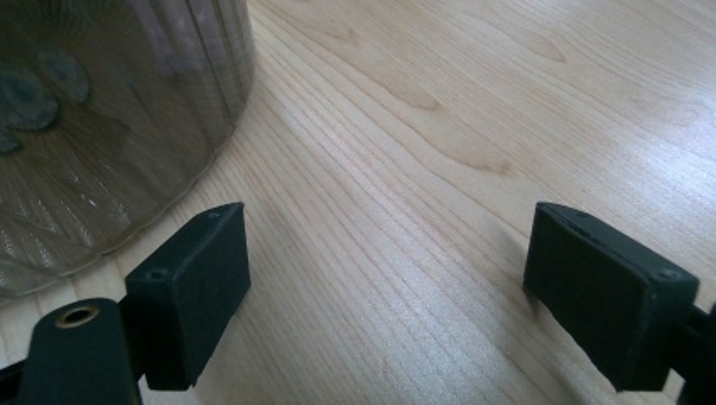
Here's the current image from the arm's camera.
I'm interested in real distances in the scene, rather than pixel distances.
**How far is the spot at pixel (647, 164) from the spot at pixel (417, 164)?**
~3.0 in.

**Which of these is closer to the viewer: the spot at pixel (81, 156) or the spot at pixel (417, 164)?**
The spot at pixel (81, 156).

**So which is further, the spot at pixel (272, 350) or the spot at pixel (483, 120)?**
The spot at pixel (483, 120).

